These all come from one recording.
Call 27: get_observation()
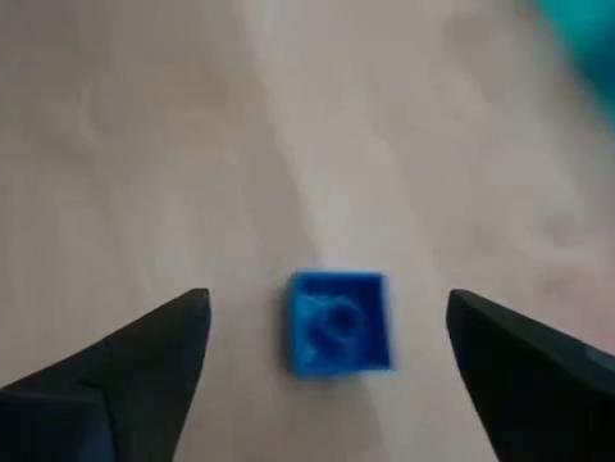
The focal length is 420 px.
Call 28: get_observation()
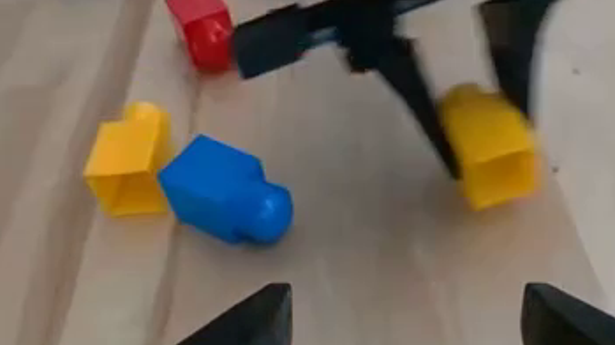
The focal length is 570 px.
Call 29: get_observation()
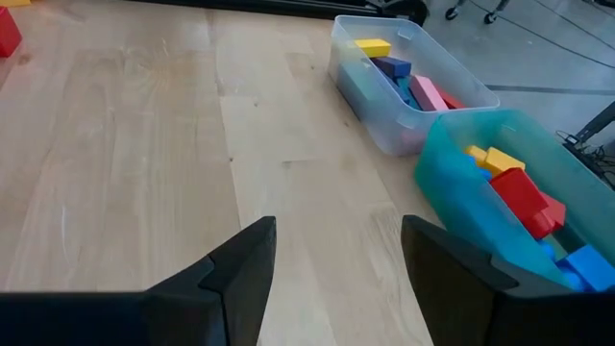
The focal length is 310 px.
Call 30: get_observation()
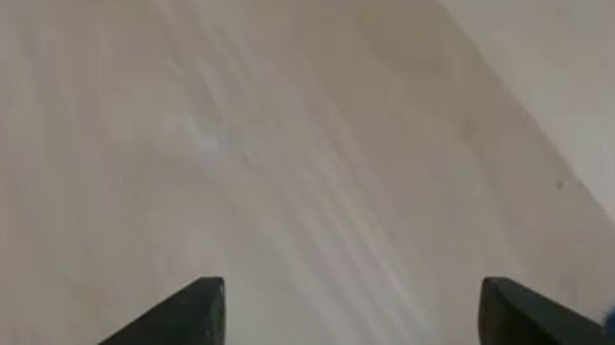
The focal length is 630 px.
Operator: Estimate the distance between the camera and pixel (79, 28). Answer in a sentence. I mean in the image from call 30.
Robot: The camera's distance to pixel (79, 28) comes out to 16.6 centimetres.
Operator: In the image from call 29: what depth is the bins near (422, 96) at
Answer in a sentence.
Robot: The bins near (422, 96) appear at a camera distance of 34.5 centimetres.
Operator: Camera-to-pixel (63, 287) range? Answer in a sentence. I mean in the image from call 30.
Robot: The image puts pixel (63, 287) at a depth of 13.0 centimetres.
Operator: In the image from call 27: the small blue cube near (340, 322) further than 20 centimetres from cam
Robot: Nope.
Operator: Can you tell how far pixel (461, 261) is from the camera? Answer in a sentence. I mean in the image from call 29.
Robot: The z-distance from the camera to pixel (461, 261) is 7.2 centimetres.
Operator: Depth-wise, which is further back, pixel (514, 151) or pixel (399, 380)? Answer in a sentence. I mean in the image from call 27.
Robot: Of pixel (514, 151) and pixel (399, 380), the camera is farther from pixel (514, 151).
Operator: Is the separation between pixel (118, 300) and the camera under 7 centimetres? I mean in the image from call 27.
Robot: Nope.
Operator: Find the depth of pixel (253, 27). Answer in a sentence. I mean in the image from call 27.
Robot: The camera sees pixel (253, 27) at a depth of 19.3 centimetres.
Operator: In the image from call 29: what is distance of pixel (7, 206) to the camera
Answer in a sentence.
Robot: The depth at pixel (7, 206) is 21.1 centimetres.
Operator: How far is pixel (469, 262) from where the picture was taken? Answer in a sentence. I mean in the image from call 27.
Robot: The z-distance from the camera to pixel (469, 262) is 18.0 centimetres.
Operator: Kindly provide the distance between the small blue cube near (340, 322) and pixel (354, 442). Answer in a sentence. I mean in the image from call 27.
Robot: The distance from the small blue cube near (340, 322) to pixel (354, 442) is 4.3 centimetres.
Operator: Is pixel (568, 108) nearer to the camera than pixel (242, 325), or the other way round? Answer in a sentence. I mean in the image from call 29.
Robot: Comparing pixel (242, 325) and pixel (568, 108), the smaller distance from the camera belongs to pixel (242, 325).
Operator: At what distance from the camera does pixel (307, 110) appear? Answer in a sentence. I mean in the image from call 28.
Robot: Relative to the camera, pixel (307, 110) sits at a depth of 33.7 centimetres.
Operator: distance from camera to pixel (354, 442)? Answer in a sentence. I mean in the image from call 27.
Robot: In camera coordinates, pixel (354, 442) has a depth of 14.3 centimetres.
